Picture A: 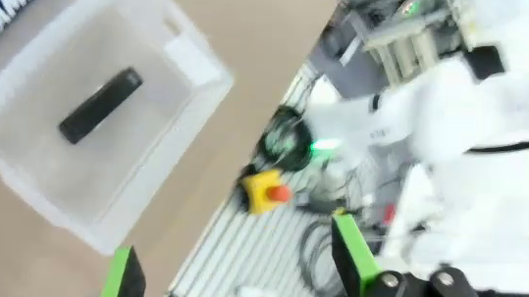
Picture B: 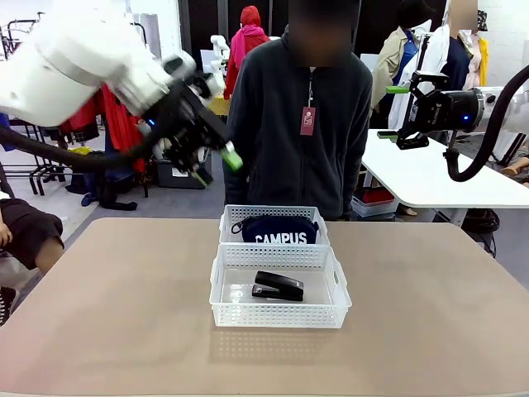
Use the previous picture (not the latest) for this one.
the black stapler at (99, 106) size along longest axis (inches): 4.8
